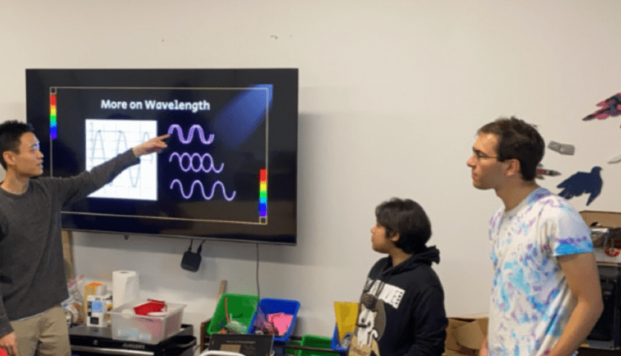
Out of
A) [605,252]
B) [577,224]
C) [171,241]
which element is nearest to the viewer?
[577,224]

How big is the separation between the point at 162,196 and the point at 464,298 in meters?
1.61

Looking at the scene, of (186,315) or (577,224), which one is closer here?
(577,224)

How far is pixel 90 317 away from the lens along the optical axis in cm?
400

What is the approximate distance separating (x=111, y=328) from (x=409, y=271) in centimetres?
168

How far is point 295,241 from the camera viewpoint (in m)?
3.90

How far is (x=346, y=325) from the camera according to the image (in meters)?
3.86

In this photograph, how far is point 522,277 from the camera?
2349 millimetres

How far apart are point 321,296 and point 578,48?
5.69 ft

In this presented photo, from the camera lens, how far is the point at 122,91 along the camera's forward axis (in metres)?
4.06

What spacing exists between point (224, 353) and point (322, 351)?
637 millimetres

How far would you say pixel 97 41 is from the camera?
14.1 ft

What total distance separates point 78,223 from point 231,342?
1222 millimetres

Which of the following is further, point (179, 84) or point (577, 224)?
point (179, 84)

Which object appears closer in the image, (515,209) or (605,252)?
(515,209)

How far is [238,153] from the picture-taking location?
12.9 ft

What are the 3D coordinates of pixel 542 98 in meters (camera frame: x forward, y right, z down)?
(3.78, 1.09, -0.38)

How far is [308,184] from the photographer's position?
4.06 metres

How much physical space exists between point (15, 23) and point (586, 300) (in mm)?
3490

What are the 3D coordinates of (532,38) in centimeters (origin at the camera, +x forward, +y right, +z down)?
(379, 105, -66)

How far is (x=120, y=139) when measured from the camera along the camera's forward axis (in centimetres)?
408

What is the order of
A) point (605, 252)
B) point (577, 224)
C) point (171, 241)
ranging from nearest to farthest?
point (577, 224) → point (605, 252) → point (171, 241)

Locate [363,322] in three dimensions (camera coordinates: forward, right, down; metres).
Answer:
(3.02, 0.20, 0.55)
